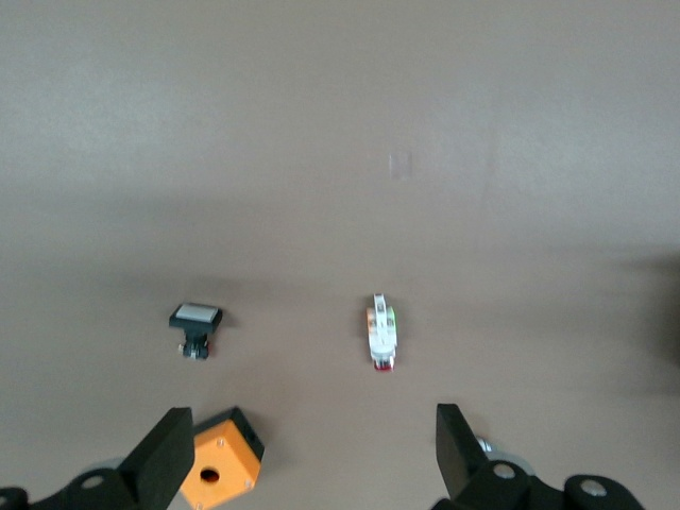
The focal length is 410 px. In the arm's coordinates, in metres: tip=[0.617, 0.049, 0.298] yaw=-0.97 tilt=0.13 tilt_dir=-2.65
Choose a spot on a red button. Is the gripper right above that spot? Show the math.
Red button: pixel (381, 336)
Spot straight below the gripper: (337, 255)
Error right in the picture ≈ 0.047 m
Error up in the picture ≈ -0.082 m
Picture right, in the arm's axes = (cos(yaw), sin(yaw)) = (cos(-0.97), sin(-0.97)) = (0.565, -0.825)
Picture up, in the arm's axes = (-sin(yaw), cos(yaw)) = (0.825, 0.565)
Move = error right * picture right + error up * picture up = 0.047 * (0.565, -0.825) + (-0.082) * (0.825, 0.565) = (-0.041, -0.085) m
Target = tip + move = (0.617, 0.049) + (-0.041, -0.085) = (0.576, -0.036) m
Length of the move = sqrt((-0.041)^2 + (-0.085)^2) = 0.094 m
Lined up (within 0.02 m)? 0.094 >= 0.02, so no
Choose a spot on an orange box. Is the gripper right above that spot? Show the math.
Orange box: pixel (215, 460)
Spot straight below the gripper: (337, 255)
Error right in the picture ≈ -0.136 m
Error up in the picture ≈ -0.213 m
Picture right, in the arm's axes = (cos(yaw), sin(yaw)) = (cos(-0.97), sin(-0.97)) = (0.565, -0.825)
Picture up, in the arm's axes = (-sin(yaw), cos(yaw)) = (0.825, 0.565)
Move = error right * picture right + error up * picture up = -0.136 * (0.565, -0.825) + (-0.213) * (0.825, 0.565) = (-0.253, -0.008) m
Target = tip + move = (0.617, 0.049) + (-0.253, -0.008) = (0.364, 0.041) m
Length of the move = sqrt((-0.253)^2 + (-0.008)^2) = 0.253 m
Lined up (within 0.02 m)? 0.253 >= 0.02, so no
